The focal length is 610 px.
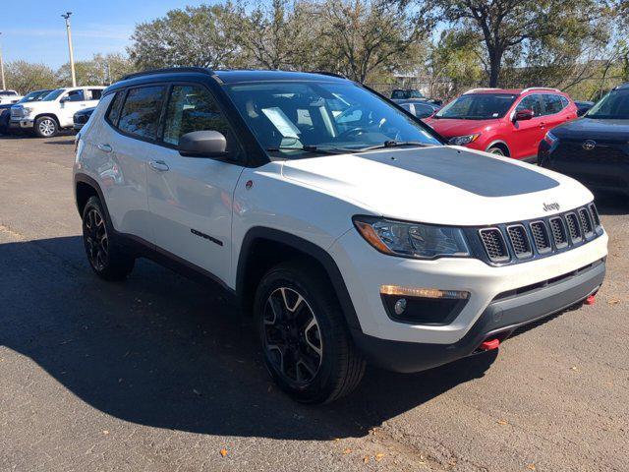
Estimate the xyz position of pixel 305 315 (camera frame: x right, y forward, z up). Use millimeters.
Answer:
(-50, 3260, -426)

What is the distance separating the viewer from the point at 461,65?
3944cm

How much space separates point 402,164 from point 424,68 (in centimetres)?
4171

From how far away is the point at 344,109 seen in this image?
428 cm

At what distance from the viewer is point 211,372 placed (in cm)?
377

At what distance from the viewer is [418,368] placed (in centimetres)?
293

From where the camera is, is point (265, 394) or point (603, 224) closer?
point (265, 394)

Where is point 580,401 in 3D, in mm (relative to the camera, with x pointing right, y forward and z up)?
(1492, 3402, -930)

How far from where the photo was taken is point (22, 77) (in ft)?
198

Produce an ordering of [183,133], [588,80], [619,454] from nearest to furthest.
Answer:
[619,454]
[183,133]
[588,80]

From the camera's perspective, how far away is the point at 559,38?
27.3 meters

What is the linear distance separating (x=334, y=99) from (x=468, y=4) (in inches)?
990

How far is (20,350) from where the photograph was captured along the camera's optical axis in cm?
411

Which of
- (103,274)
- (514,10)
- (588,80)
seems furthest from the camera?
(588,80)

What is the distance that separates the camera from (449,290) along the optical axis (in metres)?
2.76

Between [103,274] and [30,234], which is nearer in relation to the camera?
[103,274]

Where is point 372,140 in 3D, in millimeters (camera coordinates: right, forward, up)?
(392, 4059, 642)

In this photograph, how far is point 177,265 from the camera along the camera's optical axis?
4.25 m

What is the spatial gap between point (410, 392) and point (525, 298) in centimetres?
98

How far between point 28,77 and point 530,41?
49778 mm

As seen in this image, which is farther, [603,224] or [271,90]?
[603,224]

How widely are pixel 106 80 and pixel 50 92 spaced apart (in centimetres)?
4895

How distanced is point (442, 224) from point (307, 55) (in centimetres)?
3668
